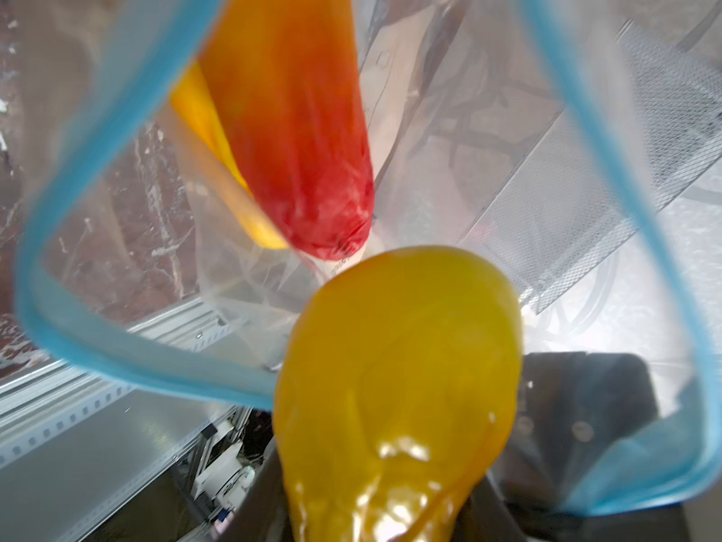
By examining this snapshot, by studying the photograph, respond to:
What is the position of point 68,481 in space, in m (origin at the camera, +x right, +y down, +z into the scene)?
(-0.404, 0.273, 0.439)

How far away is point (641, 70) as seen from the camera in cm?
41.2

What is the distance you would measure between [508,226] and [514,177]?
86mm

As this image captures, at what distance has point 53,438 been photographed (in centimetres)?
35.4

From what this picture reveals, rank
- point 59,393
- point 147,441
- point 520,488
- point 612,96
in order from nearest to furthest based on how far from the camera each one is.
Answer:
point 520,488, point 59,393, point 612,96, point 147,441

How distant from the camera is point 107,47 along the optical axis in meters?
0.175

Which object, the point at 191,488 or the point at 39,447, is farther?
the point at 191,488

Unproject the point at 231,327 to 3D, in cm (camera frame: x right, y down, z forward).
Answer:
(-20.7, 8.4, 49.8)

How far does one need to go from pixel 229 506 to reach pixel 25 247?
8.98 inches

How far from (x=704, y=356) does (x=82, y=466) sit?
975 mm

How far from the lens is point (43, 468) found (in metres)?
0.376

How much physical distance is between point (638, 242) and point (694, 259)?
0.077 metres

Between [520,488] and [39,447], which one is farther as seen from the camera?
[39,447]

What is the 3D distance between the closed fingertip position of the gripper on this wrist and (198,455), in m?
0.922

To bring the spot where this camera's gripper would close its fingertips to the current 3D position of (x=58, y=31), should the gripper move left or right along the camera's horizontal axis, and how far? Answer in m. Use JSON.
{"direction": "left", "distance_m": 0.158}

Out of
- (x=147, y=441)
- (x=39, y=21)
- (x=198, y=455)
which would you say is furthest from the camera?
(x=198, y=455)

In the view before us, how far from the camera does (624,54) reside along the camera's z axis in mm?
397

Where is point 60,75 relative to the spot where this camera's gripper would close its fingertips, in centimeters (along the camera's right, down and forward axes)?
(-16.7, -15.0, 7.6)

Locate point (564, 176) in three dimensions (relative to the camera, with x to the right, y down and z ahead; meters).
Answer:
(0.356, -0.154, 0.514)

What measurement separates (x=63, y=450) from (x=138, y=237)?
0.305 meters

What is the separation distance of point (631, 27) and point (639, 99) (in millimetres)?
131

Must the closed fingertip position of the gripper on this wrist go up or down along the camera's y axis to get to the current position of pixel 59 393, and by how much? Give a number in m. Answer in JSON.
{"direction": "down", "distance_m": 0.066}

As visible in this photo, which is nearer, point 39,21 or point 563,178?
point 39,21

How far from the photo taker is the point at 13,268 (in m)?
0.211

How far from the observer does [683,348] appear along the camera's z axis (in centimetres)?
50.4

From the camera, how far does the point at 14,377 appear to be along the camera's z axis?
10.64 inches

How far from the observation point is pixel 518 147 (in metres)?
0.543
